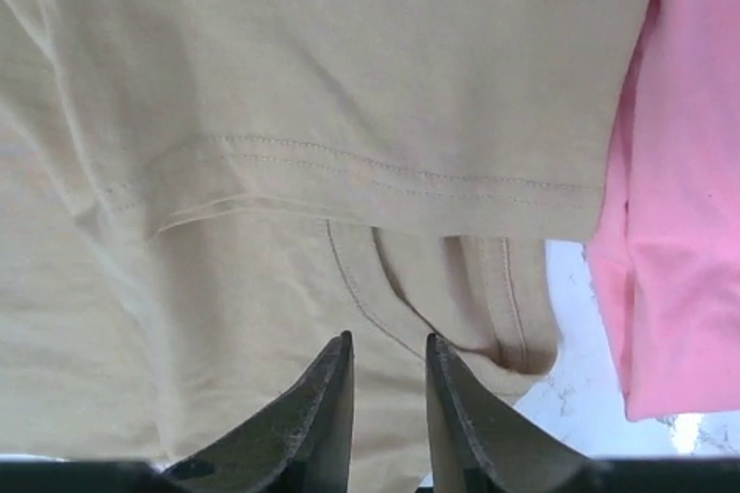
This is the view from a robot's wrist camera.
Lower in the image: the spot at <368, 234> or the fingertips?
The fingertips

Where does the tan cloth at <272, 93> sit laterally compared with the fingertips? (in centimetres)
Left by 3.7 cm

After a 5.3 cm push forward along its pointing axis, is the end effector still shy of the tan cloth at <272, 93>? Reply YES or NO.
YES

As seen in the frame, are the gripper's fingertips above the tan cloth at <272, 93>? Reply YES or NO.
NO

